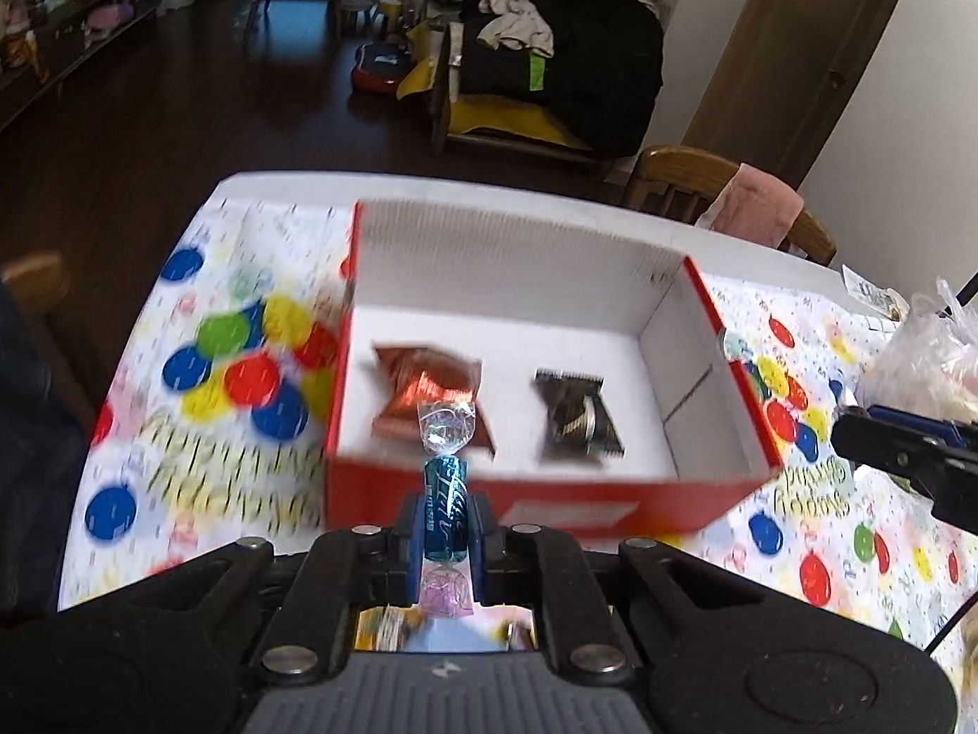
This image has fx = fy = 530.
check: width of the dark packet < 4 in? yes
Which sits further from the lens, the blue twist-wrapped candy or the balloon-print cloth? the balloon-print cloth
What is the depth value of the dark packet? about 14.7 in
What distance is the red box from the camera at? about 11.3 in
